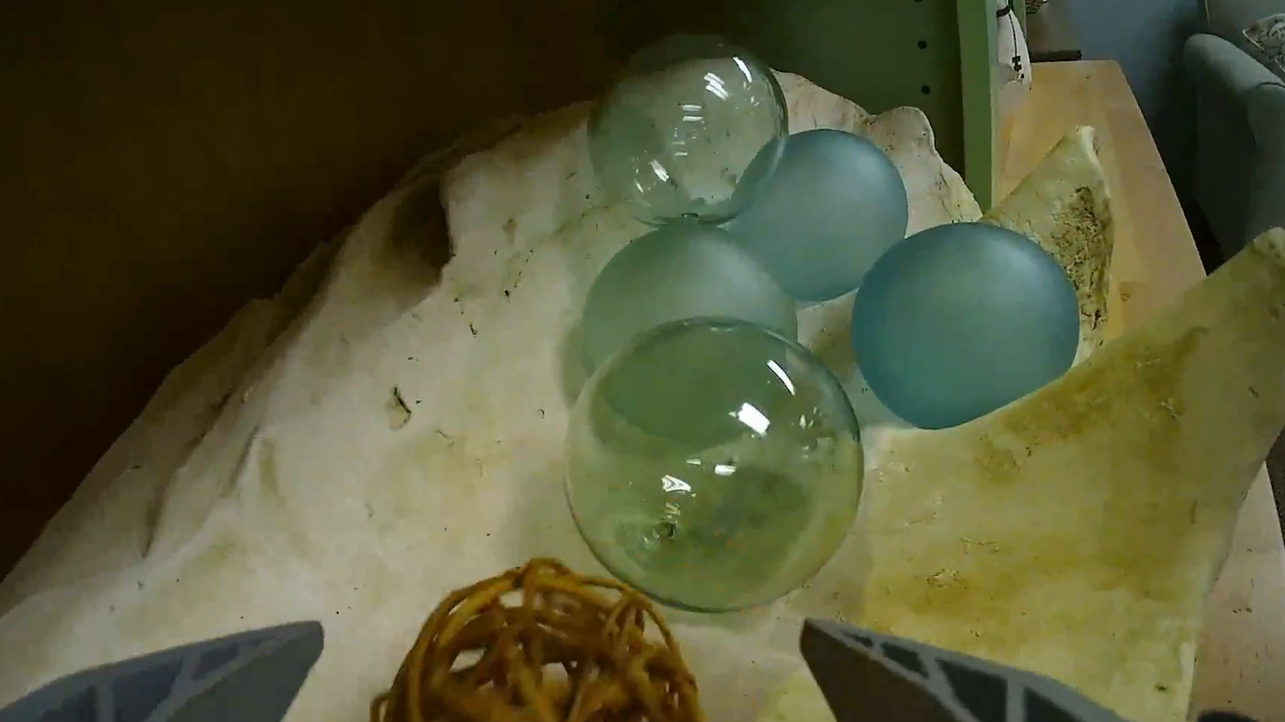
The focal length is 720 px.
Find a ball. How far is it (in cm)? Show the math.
Position in the image: (962, 312)
Opposite edges: (860, 369), (1062, 268)
Span in pixels = √((1062 - 860)² + (369 - 268)²) = 226 px
Physical span ≈ 8.5 cm
Distance = focal length · physical span / span in pixels = 720 · 8.5 / 226 = 27.1 cm
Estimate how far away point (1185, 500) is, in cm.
18.5
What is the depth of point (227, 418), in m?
0.241
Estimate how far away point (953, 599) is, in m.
0.241
